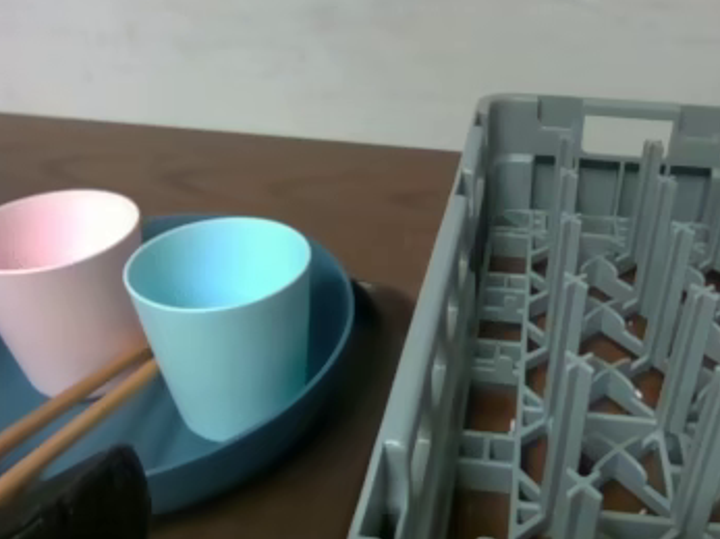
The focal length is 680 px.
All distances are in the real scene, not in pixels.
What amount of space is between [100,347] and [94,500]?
256mm

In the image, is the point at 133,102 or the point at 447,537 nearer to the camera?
the point at 447,537

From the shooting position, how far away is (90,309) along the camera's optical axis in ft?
1.045

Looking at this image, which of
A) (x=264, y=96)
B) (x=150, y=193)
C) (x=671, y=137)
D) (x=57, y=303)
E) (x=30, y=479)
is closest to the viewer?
(x=30, y=479)

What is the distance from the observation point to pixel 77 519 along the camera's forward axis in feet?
0.282

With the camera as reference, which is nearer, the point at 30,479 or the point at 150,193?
the point at 30,479

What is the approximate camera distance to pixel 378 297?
0.419 m

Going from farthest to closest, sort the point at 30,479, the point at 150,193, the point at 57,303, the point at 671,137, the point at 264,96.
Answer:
the point at 264,96
the point at 150,193
the point at 671,137
the point at 57,303
the point at 30,479

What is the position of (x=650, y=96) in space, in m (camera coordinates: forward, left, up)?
(0.531, -0.243, 0.145)

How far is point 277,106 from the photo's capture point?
2.090 feet

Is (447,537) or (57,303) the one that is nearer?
(447,537)

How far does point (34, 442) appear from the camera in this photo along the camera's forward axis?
1.072 feet

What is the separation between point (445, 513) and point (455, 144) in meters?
0.405

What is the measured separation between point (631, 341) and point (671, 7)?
0.990 feet

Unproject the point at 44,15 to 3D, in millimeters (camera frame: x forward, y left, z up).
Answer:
(659, 284, 233)

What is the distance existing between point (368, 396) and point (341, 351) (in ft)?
0.174

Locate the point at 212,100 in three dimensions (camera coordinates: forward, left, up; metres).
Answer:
(0.654, 0.134, 0.159)

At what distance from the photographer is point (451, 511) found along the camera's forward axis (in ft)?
0.918

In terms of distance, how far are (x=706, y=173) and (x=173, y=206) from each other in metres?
0.389

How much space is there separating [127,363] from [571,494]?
21.9 centimetres

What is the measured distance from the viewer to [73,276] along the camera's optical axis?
1.003 feet

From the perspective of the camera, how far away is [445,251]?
0.901ft

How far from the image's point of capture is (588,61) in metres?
0.532
